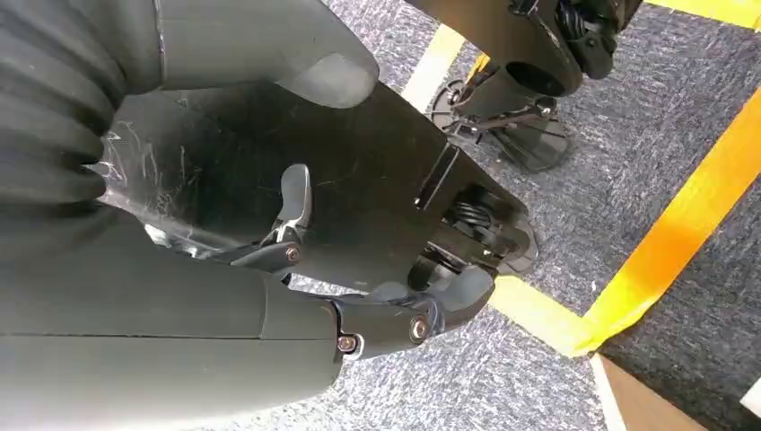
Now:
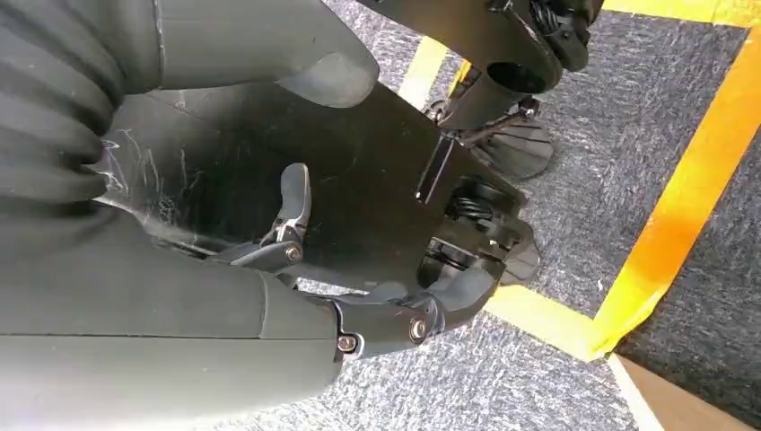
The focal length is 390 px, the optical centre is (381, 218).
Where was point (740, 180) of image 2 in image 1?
[752, 198]
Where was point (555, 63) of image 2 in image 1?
[575, 71]
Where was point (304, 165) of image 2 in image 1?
[305, 166]
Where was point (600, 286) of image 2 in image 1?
[594, 287]
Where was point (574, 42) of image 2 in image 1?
[599, 51]
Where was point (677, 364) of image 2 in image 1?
[657, 370]
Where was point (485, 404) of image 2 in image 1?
[466, 385]
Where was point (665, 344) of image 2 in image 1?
[648, 350]
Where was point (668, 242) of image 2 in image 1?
[667, 252]
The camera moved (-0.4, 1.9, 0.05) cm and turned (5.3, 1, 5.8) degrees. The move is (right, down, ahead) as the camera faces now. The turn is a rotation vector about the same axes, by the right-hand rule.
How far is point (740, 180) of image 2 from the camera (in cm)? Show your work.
Same point in image 1: (752, 198)
Lens distortion: small
Without the rotation = (752, 198) rotated by (-5.3, -1, -5.8) degrees = (736, 198)
Disparity in y = 198 − 180 = 18 px
Pixels from centre = 198 − 218 = -20 px
Depth = (focal length × move down − pixels from centre × move ahead) ÷ disparity = (390 × 1.9 − (-20) × 0.05) ÷ 18 = (741 − (-1)) ÷ 18 = 742 ÷ 18 = 41.2 cm
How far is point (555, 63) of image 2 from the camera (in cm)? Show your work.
Same point in image 1: (575, 71)
Lens distortion: small
Without the rotation = (575, 71) rotated by (-5.3, -1, -5.8) degrees = (547, 94)
Disparity in y = 94 − 63 = 31 px
Pixels from centre = 94 − 218 = -124 px
Depth = (focal length × move down − pixels from centre × move ahead) ÷ disparity = (390 × 1.9 − (-124) × 0.05) ÷ 31 = (741 − (-6.2)) ÷ 31 = 747.2 ÷ 31 = 24.1 cm
